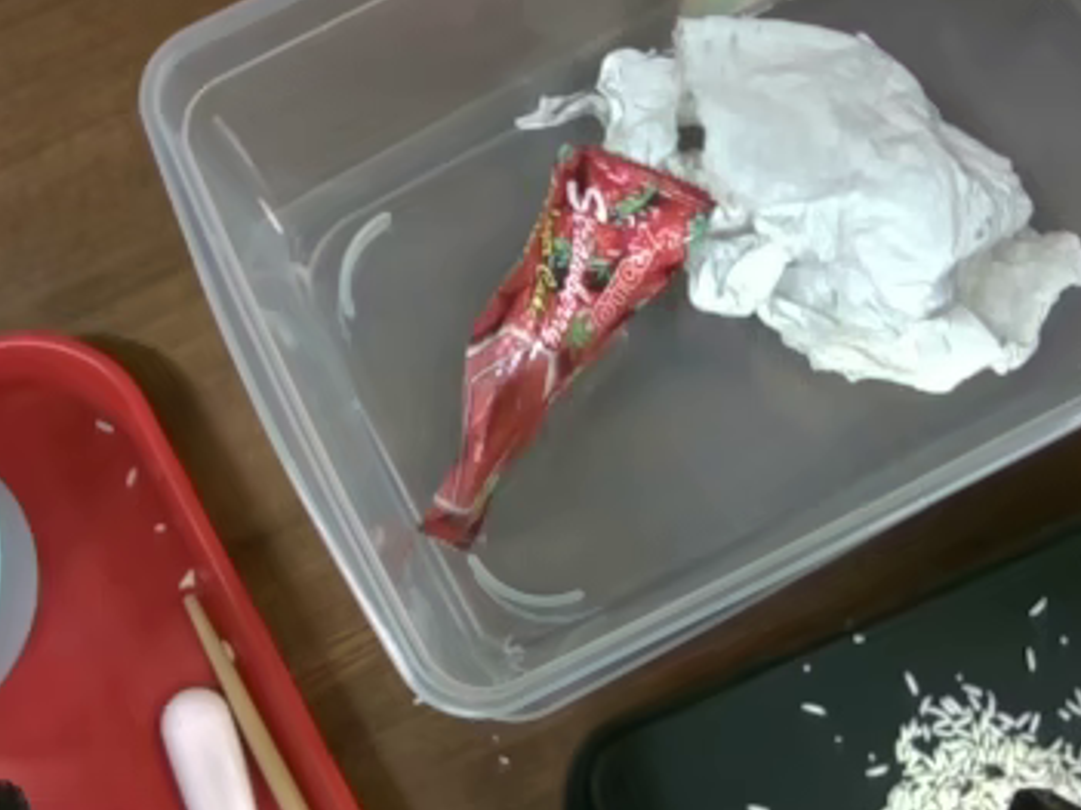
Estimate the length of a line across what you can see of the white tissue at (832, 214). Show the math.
Actual size ≈ 14.8 cm
Edges: (660, 57), (1003, 371)
Apparent size = √((1003 - 660)² + (371 - 57)²) = 465 px
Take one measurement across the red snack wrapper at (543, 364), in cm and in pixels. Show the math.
Actual size ≈ 13.3 cm
Edges: (453, 543), (644, 167)
Apparent size = √((644 - 453)² + (543 - 167)²) = 422 px
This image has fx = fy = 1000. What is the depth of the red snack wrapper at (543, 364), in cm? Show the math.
Depth = focal length · actual size / apparent size = 1000 · 13.3 / 422 = 31.5 cm
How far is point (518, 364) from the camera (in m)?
0.314
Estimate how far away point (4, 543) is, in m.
0.293
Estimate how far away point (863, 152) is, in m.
0.272
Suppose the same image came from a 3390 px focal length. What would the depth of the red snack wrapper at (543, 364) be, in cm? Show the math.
Depth = focal length · actual size / apparent size = 3390 · 13.3 / 422 = 106.8 cm
